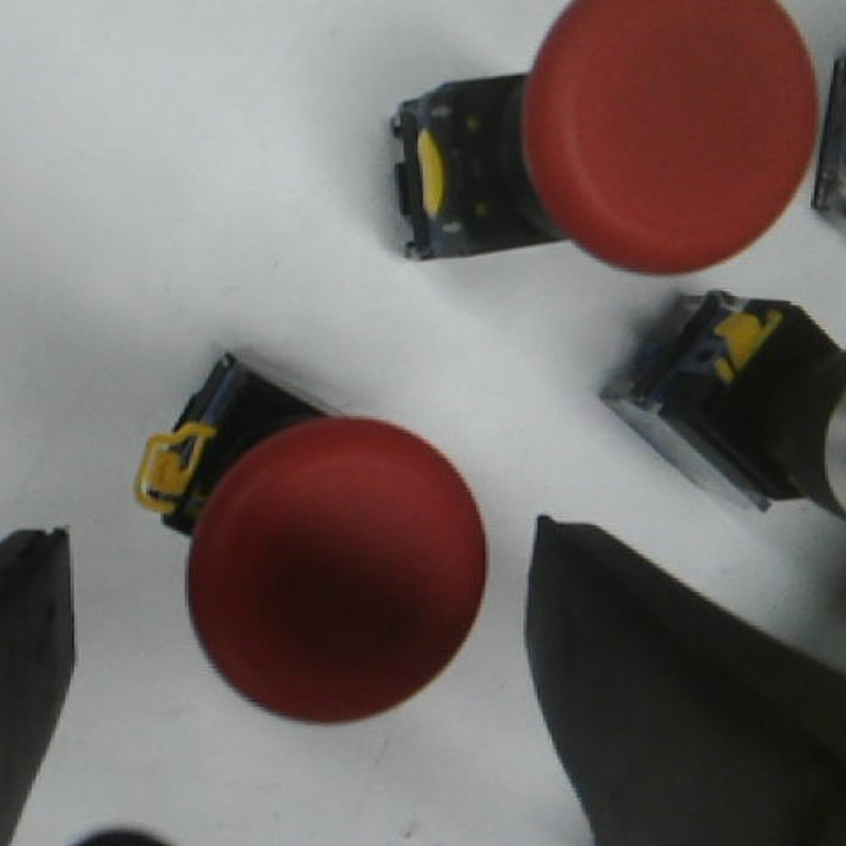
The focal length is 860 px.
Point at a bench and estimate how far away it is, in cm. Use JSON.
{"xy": [0, 265], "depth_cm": 16.9}
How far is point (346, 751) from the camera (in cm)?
19.2
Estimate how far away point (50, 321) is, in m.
0.172
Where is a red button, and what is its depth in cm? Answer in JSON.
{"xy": [335, 568], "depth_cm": 10.6}
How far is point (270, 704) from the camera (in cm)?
10.7
